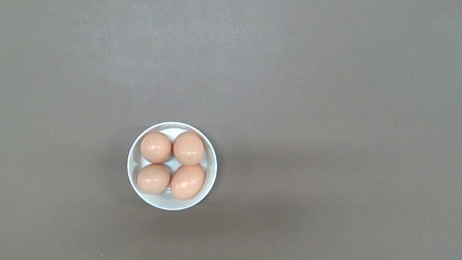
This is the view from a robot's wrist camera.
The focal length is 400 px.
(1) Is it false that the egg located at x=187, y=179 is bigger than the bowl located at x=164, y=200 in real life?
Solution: Yes.
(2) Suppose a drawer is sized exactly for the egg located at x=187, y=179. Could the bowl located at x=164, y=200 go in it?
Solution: No.
